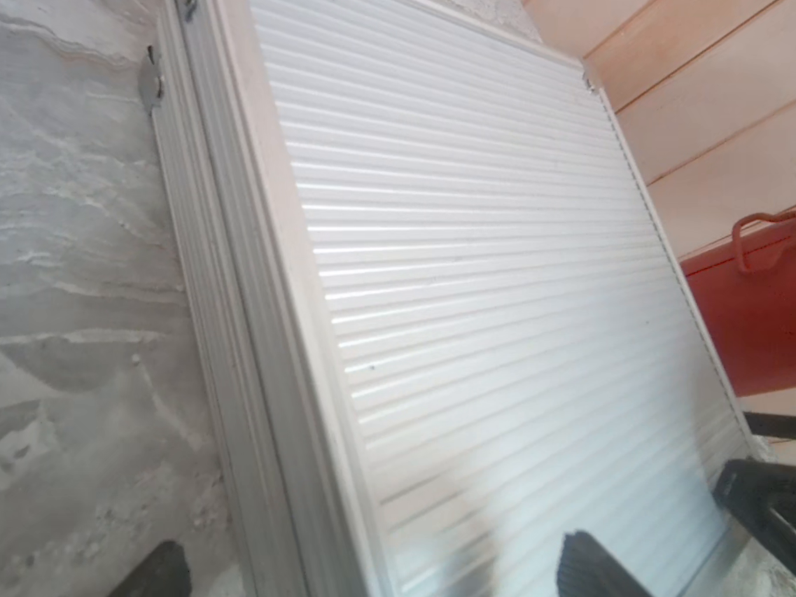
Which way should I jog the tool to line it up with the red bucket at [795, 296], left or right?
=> right
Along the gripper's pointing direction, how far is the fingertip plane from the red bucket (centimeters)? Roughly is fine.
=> roughly 16cm
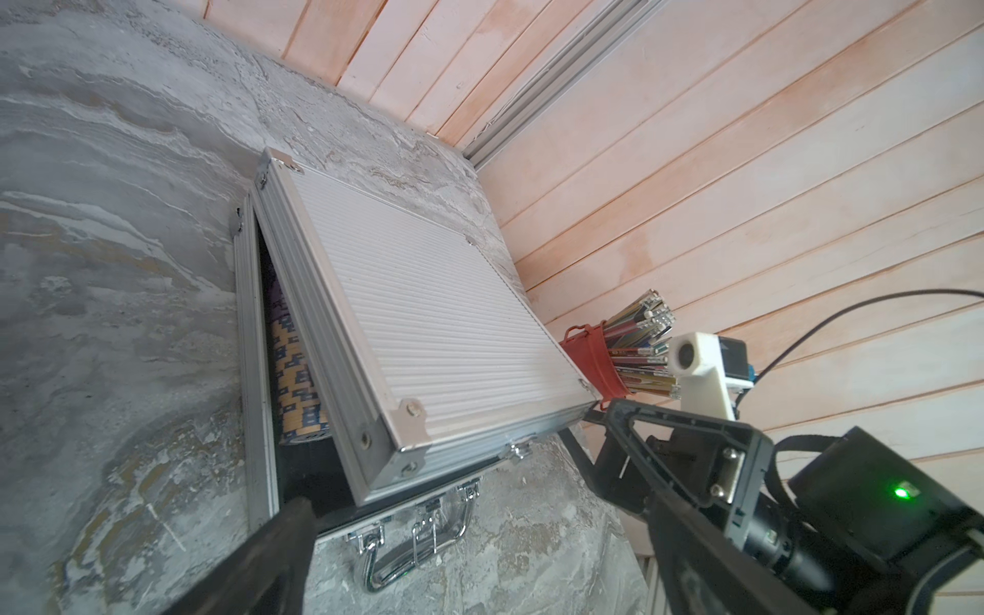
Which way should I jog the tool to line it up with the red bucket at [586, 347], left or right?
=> right
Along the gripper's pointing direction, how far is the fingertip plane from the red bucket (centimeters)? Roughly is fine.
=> roughly 30cm
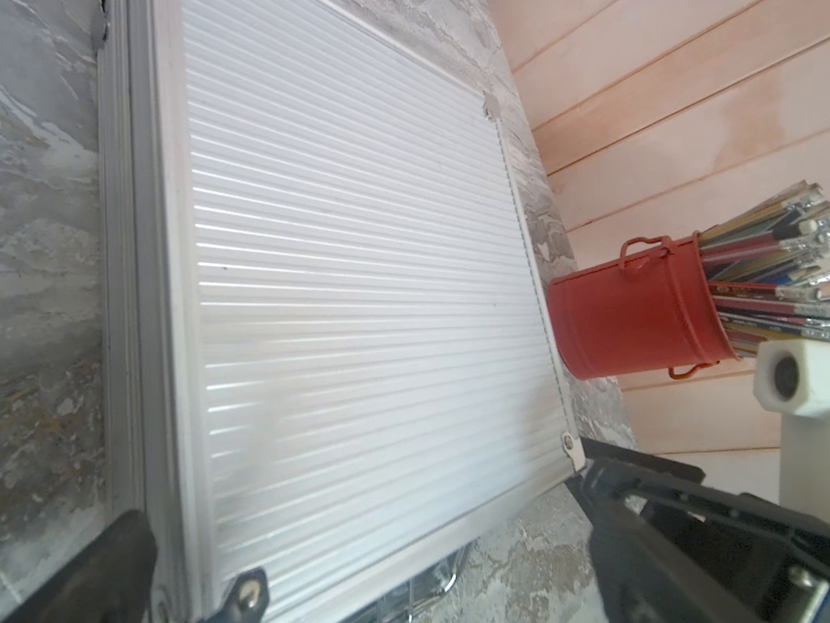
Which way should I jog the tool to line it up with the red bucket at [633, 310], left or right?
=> right
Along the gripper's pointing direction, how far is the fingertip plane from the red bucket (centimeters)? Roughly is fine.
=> roughly 23cm
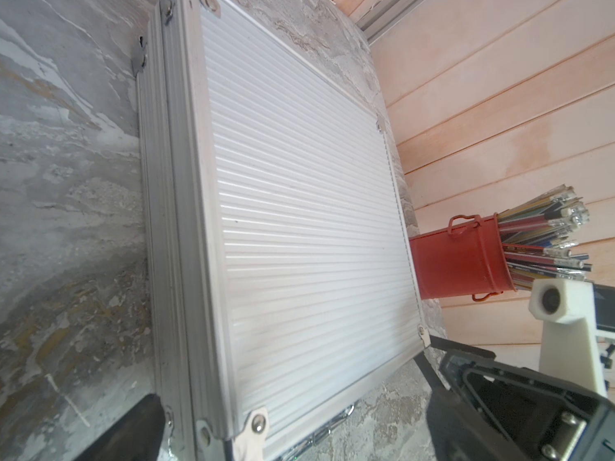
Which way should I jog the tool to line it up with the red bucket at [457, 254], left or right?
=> right
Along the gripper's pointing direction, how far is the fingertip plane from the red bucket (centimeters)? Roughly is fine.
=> roughly 24cm
